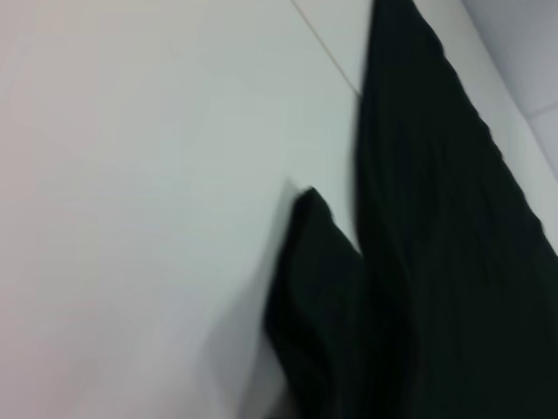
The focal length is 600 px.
Between the surface at [237, 189] and the surface at [480, 398], the greater distance from the camera belongs to the surface at [480, 398].
The estimated distance from the surface at [271, 200] to the surface at [496, 329] is 29.7 centimeters.
Between the surface at [271, 327] and the surface at [431, 164], the one that comes first in depth is the surface at [271, 327].
Seen from the camera, of the surface at [496, 329] and the surface at [181, 244] the further one is the surface at [496, 329].
The surface at [271, 200] appears at a camera distance of 27.4 centimeters.
